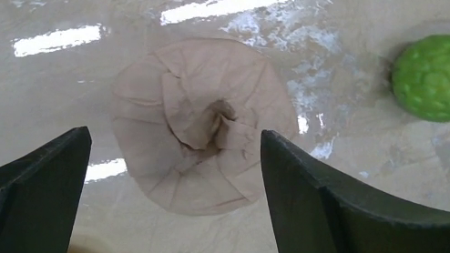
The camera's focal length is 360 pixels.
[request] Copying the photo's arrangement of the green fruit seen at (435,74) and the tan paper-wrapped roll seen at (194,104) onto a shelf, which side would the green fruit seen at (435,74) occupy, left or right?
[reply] right
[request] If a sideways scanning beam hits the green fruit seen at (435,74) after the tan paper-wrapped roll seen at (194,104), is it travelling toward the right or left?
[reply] right
